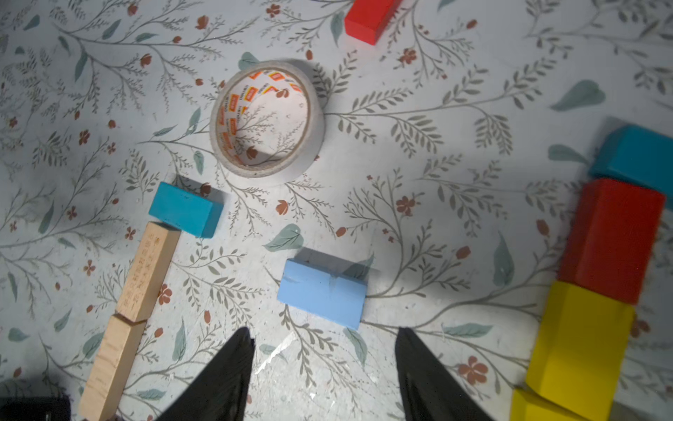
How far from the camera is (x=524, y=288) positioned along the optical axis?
0.501 feet

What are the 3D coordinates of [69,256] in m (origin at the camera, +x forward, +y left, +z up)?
(0.242, 0.264, -0.048)

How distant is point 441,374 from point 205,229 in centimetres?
18.8

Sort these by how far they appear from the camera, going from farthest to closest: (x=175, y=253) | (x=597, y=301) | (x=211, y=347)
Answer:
(x=175, y=253) > (x=211, y=347) > (x=597, y=301)

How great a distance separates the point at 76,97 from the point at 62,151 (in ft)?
0.20

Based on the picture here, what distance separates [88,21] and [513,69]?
46.8 cm

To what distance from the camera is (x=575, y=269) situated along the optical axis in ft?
0.45

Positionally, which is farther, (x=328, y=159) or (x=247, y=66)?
(x=247, y=66)

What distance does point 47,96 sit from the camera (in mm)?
289

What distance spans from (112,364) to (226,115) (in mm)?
216

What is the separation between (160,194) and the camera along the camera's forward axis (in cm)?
20.9

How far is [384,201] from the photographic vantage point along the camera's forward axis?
0.18m

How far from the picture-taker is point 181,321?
0.666ft

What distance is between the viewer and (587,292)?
0.13m

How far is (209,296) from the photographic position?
20.1 cm

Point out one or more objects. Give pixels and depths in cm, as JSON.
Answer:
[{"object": "light blue block", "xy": [322, 293], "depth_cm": 16.4}, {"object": "teal block", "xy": [186, 209], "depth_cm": 20.1}]

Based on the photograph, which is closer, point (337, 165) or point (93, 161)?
point (337, 165)

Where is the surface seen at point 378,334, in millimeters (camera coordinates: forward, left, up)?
(167, -37, -84)
